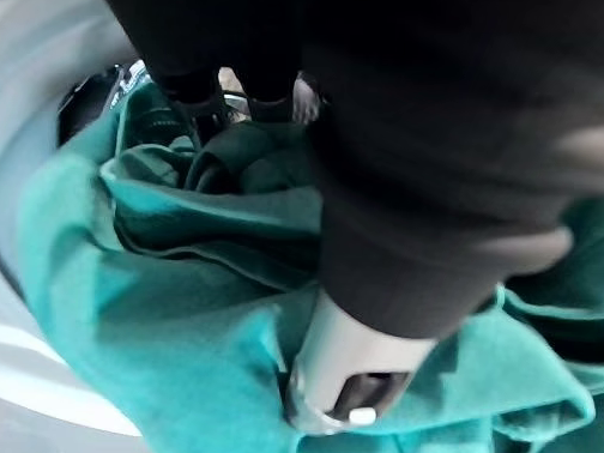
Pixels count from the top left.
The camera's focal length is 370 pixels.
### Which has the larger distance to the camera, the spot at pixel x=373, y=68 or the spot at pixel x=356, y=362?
the spot at pixel x=356, y=362

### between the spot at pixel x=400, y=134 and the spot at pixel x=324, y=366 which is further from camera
the spot at pixel x=324, y=366

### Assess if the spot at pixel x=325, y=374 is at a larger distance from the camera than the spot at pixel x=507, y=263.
yes

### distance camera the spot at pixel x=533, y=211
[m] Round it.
approx. 0.07 m

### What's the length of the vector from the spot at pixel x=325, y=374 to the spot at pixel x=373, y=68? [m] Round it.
approx. 0.08 m

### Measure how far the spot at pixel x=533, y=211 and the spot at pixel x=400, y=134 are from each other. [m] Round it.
approx. 0.03 m

